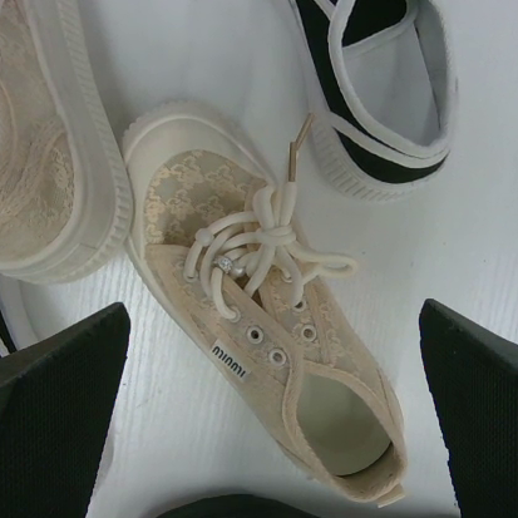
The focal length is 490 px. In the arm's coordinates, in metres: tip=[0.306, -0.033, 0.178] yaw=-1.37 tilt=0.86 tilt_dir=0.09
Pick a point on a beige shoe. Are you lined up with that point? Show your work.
Beige shoe: pixel (216, 247)
Where the gripper would land if lowered straight down: (247, 282)
Error right in the image ≈ -0.016 m
Error up in the image ≈ 0.018 m
Image right, in the arm's axes = (cos(yaw), sin(yaw)) = (cos(-1.37), sin(-1.37)) = (0.199, -0.980)
Image up, in the arm's axes = (-sin(yaw), cos(yaw)) = (0.980, 0.199)
Move = error right × image right + error up × image up = -0.016 × (0.199, -0.980) + 0.018 × (0.980, 0.199) = (0.014, 0.019) m
New position = tip + move = (0.306, -0.033) + (0.014, 0.019) = (0.320, -0.014) m
Distance to move = √(0.014² + 0.019²) = 0.024 m
Lined up (within 0.02 m)? 0.024 ≥ 0.02, so no
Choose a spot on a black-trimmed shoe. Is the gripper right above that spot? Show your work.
Black-trimmed shoe: pixel (370, 21)
Where the gripper would land if lowered straight down: (247, 282)
Error right in the image ≈ 0.071 m
Error up in the image ≈ 0.142 m
Image right, in the arm's axes = (cos(yaw), sin(yaw)) = (cos(-1.37), sin(-1.37)) = (0.199, -0.980)
Image up, in the arm's axes = (-sin(yaw), cos(yaw)) = (0.980, 0.199)
Move = error right × image right + error up × image up = 0.071 × (0.199, -0.980) + 0.142 × (0.980, 0.199) = (0.153, -0.041) m
New position = tip + move = (0.306, -0.033) + (0.153, -0.041) = (0.459, -0.074) m
Distance to move = √(0.153² + (-0.041)²) = 0.158 m
Lined up (within 0.02 m)? 0.158 ≥ 0.02, so no
